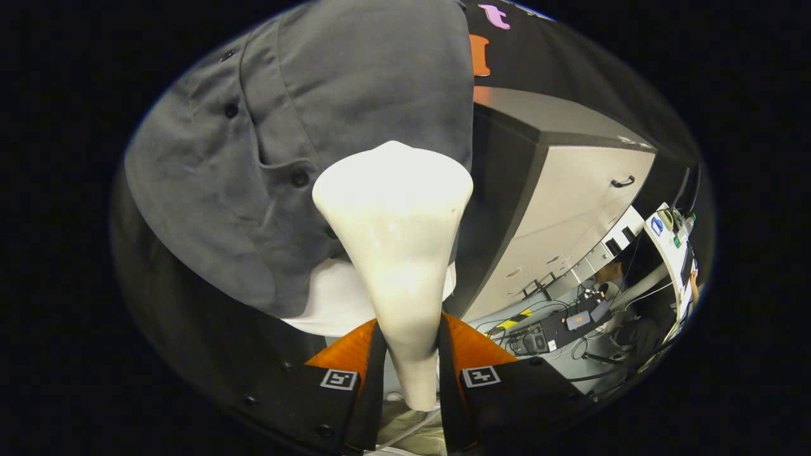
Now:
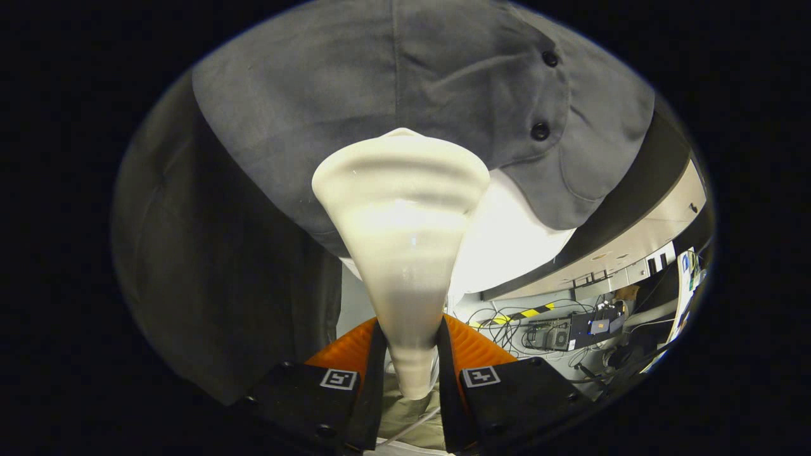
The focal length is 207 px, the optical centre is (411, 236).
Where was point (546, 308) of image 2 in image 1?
[523, 315]
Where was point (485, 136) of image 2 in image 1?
[287, 240]
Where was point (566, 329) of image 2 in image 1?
[540, 332]
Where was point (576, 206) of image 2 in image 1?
hidden
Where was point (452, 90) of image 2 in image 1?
[259, 224]
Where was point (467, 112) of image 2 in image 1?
[272, 232]
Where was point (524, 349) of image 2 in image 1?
hidden
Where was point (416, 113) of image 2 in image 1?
[254, 239]
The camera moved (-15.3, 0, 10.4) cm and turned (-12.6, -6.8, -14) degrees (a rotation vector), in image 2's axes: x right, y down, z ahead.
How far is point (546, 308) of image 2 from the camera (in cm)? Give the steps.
Same point in image 1: (523, 315)
Lens distortion: too large to triangulate
Depth by eye ≈ 94.0 cm
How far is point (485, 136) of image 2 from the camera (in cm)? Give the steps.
Same point in image 1: (287, 240)
Lens distortion: too large to triangulate
Depth by eye ≈ 10.9 cm
